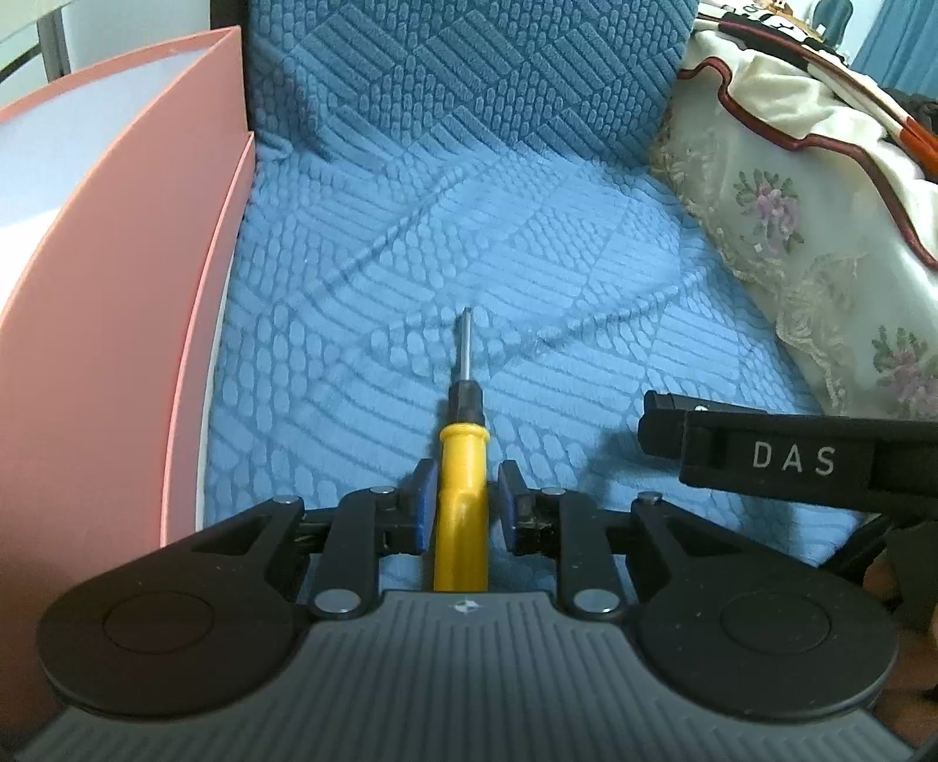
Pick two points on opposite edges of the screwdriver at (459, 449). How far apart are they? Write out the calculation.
Actual size: about 1.6 cm
Edge pixels: (442, 449), (485, 450)
Size in pixels = sqrt((485 - 442)^2 + (450 - 449)^2) = 43 px
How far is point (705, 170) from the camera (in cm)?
31.1
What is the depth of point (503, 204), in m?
0.294
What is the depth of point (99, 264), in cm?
8.7
